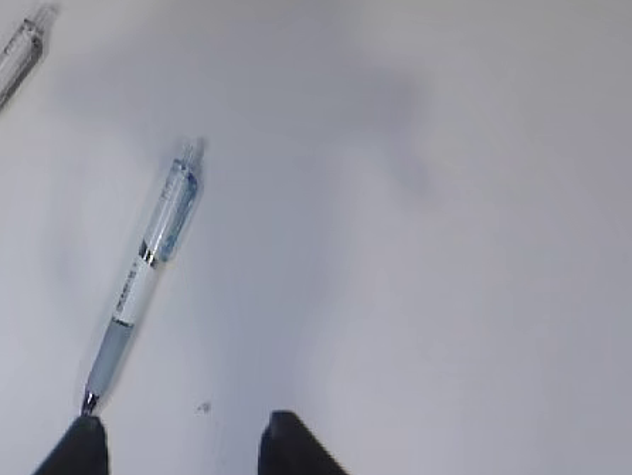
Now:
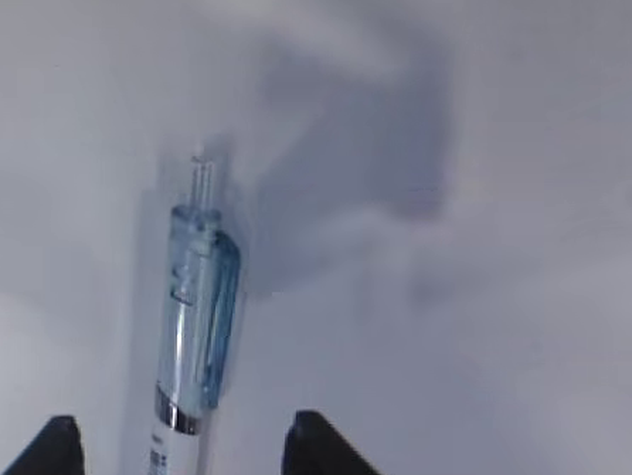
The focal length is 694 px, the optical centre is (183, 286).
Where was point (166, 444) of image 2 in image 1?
[138, 267]
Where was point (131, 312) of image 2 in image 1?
[143, 205]
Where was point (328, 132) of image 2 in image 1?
[247, 146]
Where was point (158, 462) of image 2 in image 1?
[131, 276]
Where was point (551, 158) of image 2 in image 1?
[335, 180]
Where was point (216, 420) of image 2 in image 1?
[165, 270]
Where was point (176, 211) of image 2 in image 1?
[176, 162]
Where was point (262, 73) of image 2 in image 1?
[227, 115]
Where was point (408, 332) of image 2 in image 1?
[262, 246]
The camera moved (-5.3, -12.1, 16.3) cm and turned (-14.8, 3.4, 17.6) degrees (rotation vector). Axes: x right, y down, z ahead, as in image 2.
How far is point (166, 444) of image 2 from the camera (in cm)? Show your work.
Match in image 1: (138, 267)
Lens distortion: small
Without the rotation = (138, 267) rotated by (14.8, -3.4, -17.6) degrees = (62, 106)
Disparity in y = 106 - 444 = -338 px
Pixels from centre = 106 - 286 = -180 px
Depth = (focal length × move down - pixels from centre × move ahead) / disparity = (694 × (-12.1) - (-180) × 16.3) / (-338) = (-8397.4 - (-2934)) / (-338) = -5463.4 / (-338) = 16.2 cm
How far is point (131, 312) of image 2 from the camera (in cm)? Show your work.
Match in image 1: (143, 205)
Lens distortion: small
Without the rotation = (143, 205) rotated by (14.8, -3.4, -17.6) degrees = (45, 39)
Disparity in y = 39 - 312 = -273 px
Pixels from centre = 39 - 286 = -247 px
Depth = (focal length × move down - pixels from centre × move ahead) / disparity = (694 × (-12.1) - (-247) × 16.3) / (-273) = (-8397.4 - (-4026.1)) / (-273) = -4371.3 / (-273) = 16.0 cm
